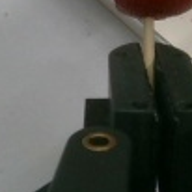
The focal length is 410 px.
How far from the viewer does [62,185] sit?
0.061 meters

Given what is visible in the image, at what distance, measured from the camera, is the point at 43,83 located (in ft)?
0.506

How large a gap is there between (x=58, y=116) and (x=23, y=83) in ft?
0.064

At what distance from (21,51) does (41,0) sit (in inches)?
1.08

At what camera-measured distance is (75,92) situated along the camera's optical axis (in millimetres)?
153

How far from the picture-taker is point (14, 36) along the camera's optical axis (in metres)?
0.164

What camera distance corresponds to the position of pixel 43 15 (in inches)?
6.69

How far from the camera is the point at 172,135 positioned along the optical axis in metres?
0.076

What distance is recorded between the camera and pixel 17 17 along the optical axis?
0.553 feet

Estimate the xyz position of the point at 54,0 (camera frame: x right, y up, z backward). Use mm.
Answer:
(-18, 42, -174)

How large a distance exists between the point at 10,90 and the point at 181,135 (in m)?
0.092

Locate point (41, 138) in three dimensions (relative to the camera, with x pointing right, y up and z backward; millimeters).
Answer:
(-19, -15, -144)

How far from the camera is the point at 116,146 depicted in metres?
0.070

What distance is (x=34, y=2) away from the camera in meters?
0.173

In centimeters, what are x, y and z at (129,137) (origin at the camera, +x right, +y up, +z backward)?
(0.6, -0.8, -7.8)

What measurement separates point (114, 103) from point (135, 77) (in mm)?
11

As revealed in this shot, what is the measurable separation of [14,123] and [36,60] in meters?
0.028
